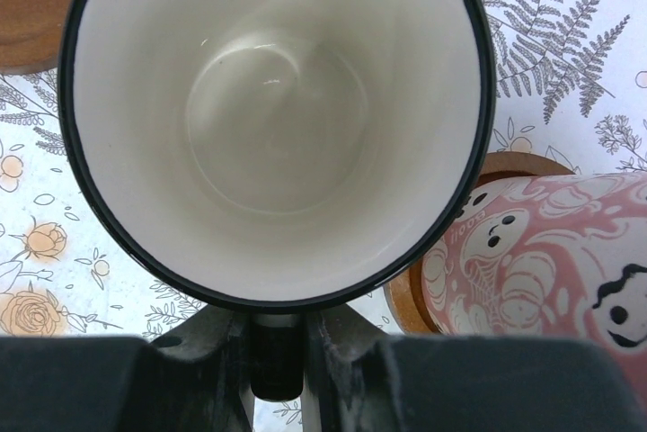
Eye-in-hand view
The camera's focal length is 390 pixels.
Of the coaster at (508, 164) and the mug at (275, 121), the fingers are closer to the mug.
